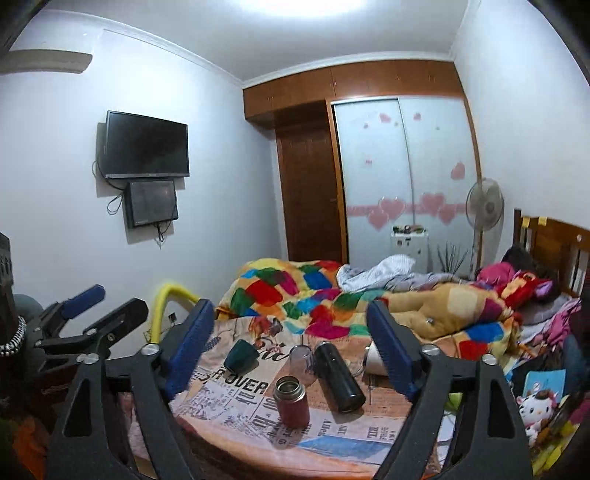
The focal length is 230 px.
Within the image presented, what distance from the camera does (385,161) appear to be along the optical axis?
2.032m

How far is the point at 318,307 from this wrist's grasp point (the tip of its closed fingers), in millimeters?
893

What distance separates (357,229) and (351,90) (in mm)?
1500

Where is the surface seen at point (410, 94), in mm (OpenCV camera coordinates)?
(1255, -1529, 1710)

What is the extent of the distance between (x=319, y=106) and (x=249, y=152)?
1011mm

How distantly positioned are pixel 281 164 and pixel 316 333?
2757 mm

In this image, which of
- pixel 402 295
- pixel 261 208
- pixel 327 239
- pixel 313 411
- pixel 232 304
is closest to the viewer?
pixel 313 411

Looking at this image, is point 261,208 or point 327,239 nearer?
point 261,208

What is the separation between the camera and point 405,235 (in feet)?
5.931

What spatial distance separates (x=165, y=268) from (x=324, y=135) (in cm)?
252.5

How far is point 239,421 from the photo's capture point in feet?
1.224

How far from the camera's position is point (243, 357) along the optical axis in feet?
1.753

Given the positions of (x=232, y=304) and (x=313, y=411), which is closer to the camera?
(x=313, y=411)

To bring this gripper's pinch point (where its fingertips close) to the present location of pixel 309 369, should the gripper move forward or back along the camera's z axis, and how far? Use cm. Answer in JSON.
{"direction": "forward", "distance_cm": 34.7}

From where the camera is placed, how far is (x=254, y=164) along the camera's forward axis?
271.1 centimetres

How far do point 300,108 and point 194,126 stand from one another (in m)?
1.250

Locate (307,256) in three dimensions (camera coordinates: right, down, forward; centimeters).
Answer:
(28.3, 17.9, 326.9)

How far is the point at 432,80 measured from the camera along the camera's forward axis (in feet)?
5.105

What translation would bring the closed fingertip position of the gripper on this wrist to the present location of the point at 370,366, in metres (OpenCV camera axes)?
(0.186, 0.240, 0.308)

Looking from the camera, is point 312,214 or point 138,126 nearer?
point 138,126

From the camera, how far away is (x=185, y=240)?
5.499 feet

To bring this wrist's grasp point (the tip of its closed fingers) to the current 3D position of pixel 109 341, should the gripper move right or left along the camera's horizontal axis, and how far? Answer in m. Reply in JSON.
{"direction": "left", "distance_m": 0.107}

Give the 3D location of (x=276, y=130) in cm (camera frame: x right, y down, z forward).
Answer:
(-16.4, -165.7, 303.9)

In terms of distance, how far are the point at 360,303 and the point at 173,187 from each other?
1411mm

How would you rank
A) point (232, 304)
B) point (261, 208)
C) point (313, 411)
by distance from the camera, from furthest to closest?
point (261, 208) → point (232, 304) → point (313, 411)

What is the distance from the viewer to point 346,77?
1.912 meters

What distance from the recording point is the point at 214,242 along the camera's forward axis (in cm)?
200.3
